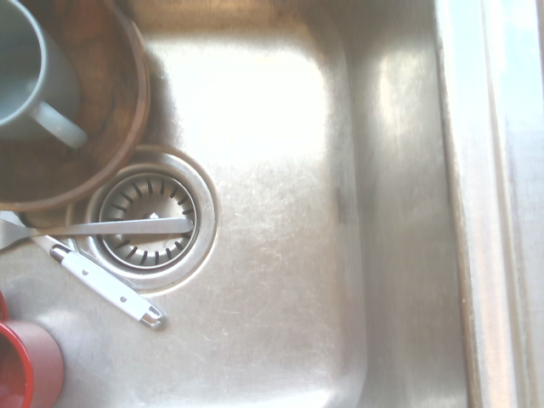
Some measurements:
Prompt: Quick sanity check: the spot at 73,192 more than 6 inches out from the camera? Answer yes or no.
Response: Yes.

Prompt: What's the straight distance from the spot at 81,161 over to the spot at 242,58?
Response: 5.9 inches.

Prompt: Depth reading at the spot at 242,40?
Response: 16.3 inches.

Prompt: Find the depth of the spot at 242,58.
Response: 16.2 inches.

